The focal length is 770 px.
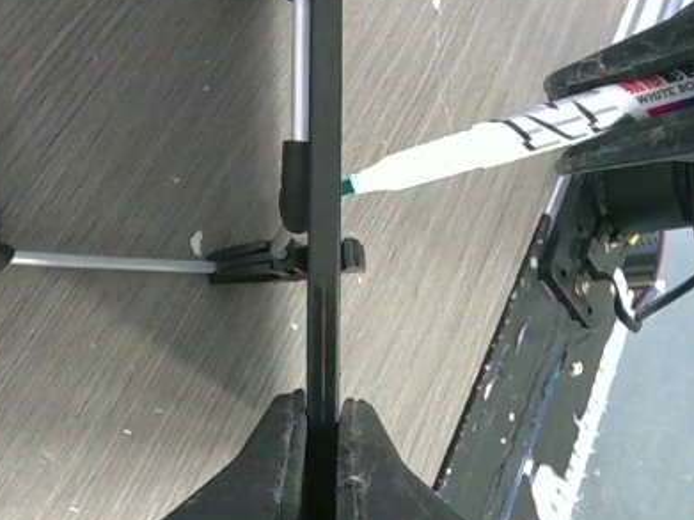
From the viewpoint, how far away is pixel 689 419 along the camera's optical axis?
64.4 cm

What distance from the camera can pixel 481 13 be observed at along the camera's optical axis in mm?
490

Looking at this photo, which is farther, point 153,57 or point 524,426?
point 524,426

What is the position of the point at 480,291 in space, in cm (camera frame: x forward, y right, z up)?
(45.9, 7.9, -2.0)

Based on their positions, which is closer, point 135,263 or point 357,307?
point 135,263

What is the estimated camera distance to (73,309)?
0.924 ft

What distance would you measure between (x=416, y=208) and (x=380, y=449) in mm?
322

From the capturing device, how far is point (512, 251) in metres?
0.49

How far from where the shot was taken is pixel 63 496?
0.885ft

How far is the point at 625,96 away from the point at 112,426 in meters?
0.21

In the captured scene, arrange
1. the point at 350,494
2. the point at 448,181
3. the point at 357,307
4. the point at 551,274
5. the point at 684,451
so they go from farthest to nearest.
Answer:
the point at 684,451
the point at 551,274
the point at 448,181
the point at 357,307
the point at 350,494

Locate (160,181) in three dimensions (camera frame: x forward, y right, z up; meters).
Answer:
(0.314, -0.076, 0.031)

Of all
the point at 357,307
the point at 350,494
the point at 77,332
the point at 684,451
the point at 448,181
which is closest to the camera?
the point at 350,494

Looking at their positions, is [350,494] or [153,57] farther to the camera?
[153,57]

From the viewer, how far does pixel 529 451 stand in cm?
47.4

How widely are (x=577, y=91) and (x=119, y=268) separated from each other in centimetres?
18.7

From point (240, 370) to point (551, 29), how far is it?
352 millimetres

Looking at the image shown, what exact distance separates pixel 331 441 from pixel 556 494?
42.1cm

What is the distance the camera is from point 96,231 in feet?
0.96

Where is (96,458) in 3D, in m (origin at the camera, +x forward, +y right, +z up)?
(0.281, -0.094, -0.075)

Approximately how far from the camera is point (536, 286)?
499 millimetres

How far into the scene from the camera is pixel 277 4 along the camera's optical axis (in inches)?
14.54

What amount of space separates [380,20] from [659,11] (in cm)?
36.9
